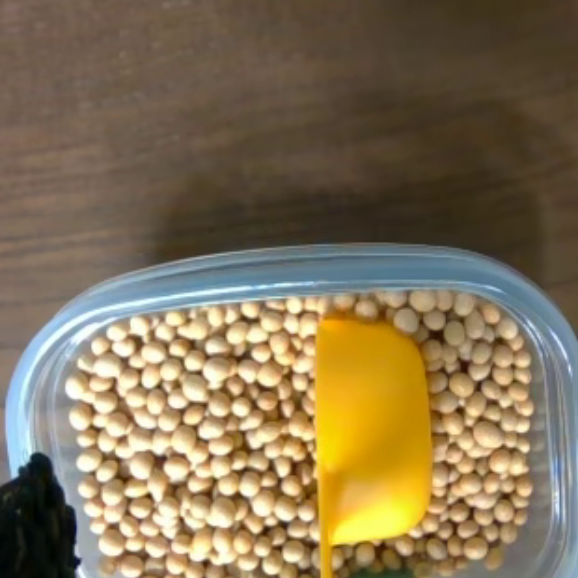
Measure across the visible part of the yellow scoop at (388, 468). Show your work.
Physical span ~ 3.3 cm
Edges: (316, 468), (431, 468)
Span in the image = 431 - 316 = 115 px
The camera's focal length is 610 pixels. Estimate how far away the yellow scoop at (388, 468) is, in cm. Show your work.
Depth = focal length * physical span / span in the image = 610 * 3.3 / 115 = 17.5 cm
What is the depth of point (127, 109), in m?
0.22
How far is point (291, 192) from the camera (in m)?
0.23
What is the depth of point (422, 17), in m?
0.22
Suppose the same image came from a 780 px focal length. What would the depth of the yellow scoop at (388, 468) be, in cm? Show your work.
Depth = focal length * physical span / span in the image = 780 * 3.3 / 115 = 22.4 cm
